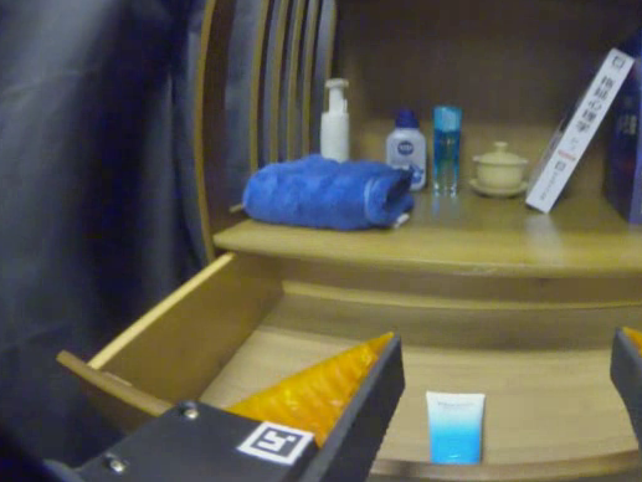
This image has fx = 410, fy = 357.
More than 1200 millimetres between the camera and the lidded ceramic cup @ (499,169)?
nope
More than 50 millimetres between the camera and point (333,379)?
yep
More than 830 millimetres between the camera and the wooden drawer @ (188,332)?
nope
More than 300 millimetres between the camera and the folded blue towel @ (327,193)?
yep
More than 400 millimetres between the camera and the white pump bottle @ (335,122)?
yep
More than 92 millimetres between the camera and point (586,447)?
yep
